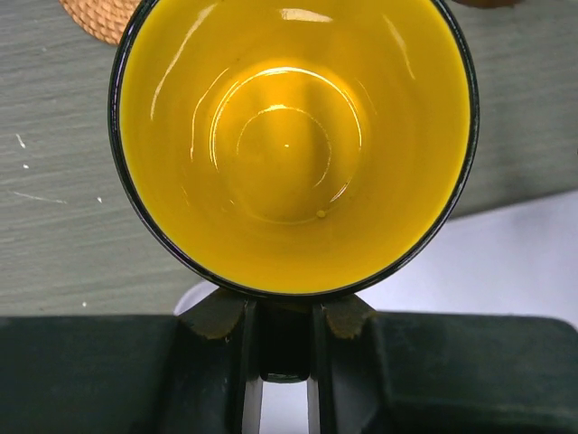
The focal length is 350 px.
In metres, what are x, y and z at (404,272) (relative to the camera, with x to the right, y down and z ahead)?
(0.076, 0.036, 0.233)

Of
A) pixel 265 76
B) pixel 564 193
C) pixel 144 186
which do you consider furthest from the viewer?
pixel 564 193

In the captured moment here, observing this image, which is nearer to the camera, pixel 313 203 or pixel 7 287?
pixel 313 203

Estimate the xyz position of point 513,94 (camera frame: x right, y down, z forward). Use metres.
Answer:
(0.147, -0.081, 0.229)

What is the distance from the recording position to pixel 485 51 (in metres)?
0.228

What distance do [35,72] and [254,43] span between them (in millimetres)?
208

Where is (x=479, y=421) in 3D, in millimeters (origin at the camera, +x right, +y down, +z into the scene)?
(16, 17, 29)

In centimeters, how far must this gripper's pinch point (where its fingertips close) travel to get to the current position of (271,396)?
13.6

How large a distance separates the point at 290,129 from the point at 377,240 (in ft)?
0.188

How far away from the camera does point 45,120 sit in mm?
236

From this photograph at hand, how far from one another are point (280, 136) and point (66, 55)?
19.5 centimetres

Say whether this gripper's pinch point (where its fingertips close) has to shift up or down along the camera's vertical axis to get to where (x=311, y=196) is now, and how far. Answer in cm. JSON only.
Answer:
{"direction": "up", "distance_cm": 2.5}

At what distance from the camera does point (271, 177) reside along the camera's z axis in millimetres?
133

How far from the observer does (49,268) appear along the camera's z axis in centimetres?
24.0

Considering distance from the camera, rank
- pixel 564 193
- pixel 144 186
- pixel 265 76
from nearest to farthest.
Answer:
pixel 144 186 → pixel 265 76 → pixel 564 193

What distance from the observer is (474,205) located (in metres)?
0.232

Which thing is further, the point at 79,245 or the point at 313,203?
the point at 79,245

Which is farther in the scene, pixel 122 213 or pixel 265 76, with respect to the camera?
pixel 122 213

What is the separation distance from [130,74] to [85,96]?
0.188 metres

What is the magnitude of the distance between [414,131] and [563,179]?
0.637ft

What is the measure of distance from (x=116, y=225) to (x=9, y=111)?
10.6 cm

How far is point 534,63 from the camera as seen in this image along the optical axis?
0.228m

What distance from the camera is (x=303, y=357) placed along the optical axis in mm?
101

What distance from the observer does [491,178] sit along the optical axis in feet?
0.759

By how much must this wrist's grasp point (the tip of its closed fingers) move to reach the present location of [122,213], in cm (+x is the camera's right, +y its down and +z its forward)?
(-11.0, -2.0, 8.8)

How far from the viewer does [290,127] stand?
131 millimetres

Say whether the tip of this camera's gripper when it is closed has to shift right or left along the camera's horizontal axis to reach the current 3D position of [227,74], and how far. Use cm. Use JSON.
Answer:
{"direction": "left", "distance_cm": 1.8}
